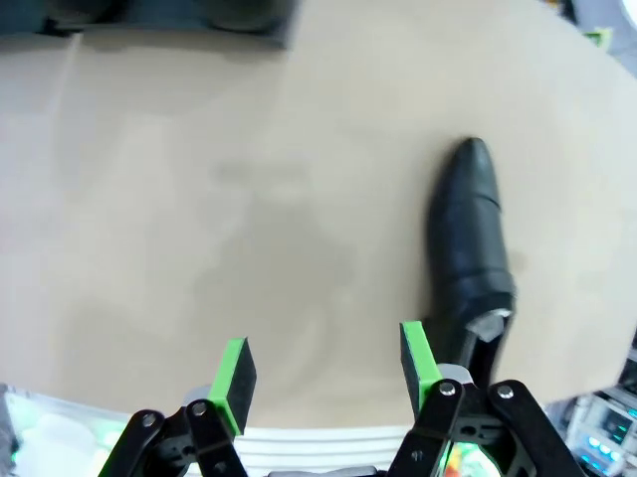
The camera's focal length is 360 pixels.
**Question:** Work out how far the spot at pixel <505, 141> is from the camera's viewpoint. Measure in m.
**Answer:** It's 0.378 m away.

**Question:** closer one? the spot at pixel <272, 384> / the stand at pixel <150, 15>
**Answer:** The stand at pixel <150, 15> is nearer.

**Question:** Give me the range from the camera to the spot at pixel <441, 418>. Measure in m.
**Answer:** Depth: 0.085 m.

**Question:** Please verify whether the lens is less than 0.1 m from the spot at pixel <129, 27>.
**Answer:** No

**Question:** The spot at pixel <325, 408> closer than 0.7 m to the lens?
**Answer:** Yes

